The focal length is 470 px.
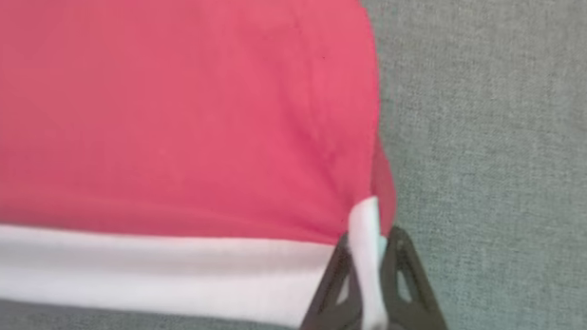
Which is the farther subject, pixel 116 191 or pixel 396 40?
pixel 396 40

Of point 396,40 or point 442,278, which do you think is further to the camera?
point 396,40

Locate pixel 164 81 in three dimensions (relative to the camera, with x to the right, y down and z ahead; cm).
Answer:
(-4.5, -2.9, 17.9)

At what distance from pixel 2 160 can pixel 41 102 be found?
0.076 feet

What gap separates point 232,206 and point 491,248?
0.320ft

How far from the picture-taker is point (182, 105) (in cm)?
17.5

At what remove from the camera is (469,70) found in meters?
0.19

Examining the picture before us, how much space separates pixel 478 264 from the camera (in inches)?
6.62

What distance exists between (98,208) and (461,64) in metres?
0.15

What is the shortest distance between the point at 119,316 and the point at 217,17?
0.375 ft

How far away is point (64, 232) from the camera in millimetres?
163

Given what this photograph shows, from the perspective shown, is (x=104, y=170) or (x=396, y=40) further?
(x=396, y=40)

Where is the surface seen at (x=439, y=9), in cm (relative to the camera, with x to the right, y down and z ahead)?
(6.2, -6.6, 19.7)

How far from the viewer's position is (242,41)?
18.0 centimetres

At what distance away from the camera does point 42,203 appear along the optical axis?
165mm

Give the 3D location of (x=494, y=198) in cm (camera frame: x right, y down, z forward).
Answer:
(7.8, 1.3, 17.4)

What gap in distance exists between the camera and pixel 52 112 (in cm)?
17.6

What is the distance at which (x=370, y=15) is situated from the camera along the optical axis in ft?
0.65

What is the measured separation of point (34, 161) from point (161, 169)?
1.63 inches

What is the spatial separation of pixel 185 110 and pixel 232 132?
19 mm

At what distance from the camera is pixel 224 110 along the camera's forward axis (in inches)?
6.80
